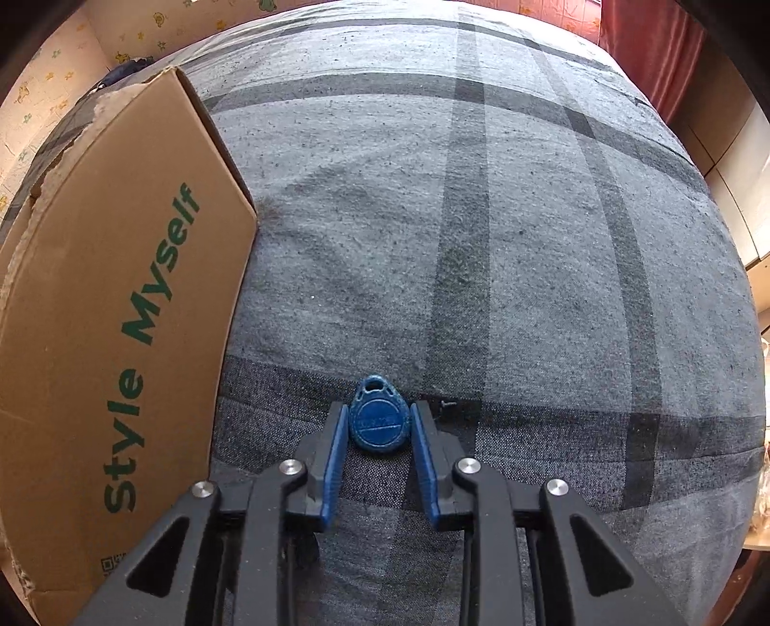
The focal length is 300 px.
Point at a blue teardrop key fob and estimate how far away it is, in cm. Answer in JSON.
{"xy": [379, 420], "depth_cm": 11.4}
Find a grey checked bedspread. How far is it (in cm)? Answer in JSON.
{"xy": [481, 217], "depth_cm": 15.2}
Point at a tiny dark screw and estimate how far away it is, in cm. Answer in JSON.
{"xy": [448, 404], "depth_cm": 12.4}
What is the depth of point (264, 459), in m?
0.122
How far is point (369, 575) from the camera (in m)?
0.102
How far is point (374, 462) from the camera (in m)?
0.120
